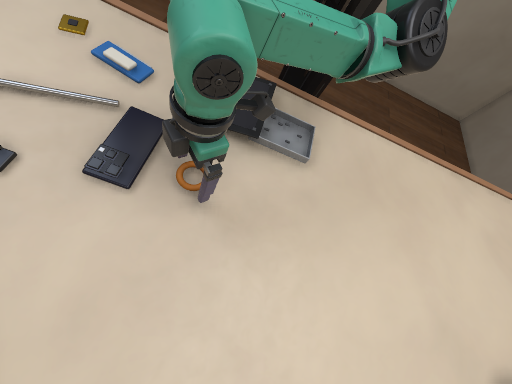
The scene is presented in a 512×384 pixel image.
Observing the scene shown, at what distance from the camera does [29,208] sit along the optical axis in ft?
1.055

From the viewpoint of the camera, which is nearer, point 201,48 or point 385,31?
point 201,48

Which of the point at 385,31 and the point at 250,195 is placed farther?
the point at 250,195

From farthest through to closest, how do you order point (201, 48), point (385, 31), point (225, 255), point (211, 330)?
point (225, 255) → point (211, 330) → point (385, 31) → point (201, 48)

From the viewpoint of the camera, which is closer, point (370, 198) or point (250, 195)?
point (250, 195)

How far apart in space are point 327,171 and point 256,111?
297mm

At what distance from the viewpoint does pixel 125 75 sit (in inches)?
17.81

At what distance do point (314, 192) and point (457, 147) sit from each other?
257.8 centimetres

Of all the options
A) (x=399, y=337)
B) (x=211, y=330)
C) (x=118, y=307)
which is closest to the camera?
(x=118, y=307)

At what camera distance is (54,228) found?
32.2 centimetres

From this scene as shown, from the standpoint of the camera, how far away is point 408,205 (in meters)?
0.563

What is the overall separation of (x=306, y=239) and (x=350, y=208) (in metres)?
0.140

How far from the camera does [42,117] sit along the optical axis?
1.230ft

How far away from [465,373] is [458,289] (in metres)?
0.158

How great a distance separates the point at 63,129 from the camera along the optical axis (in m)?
0.378

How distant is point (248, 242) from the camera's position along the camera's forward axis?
15.78 inches

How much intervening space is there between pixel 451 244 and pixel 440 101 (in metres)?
2.489

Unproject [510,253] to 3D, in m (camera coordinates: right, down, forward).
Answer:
(0.687, 0.166, 0.614)

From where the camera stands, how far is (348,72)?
30.6 centimetres

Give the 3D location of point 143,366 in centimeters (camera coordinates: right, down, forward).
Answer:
(-14.6, 22.6, 29.4)

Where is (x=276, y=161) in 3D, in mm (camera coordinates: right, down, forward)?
(44, -66, 489)

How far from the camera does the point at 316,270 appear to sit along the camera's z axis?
42.0 centimetres

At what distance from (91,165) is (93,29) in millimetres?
333
